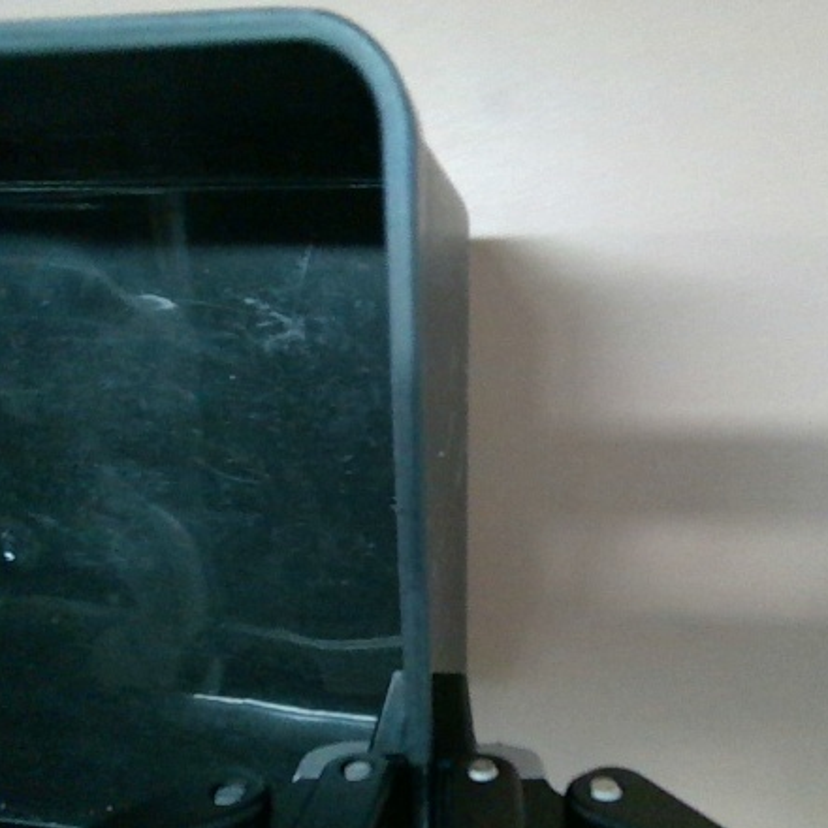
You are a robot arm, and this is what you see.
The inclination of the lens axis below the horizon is 73 degrees.
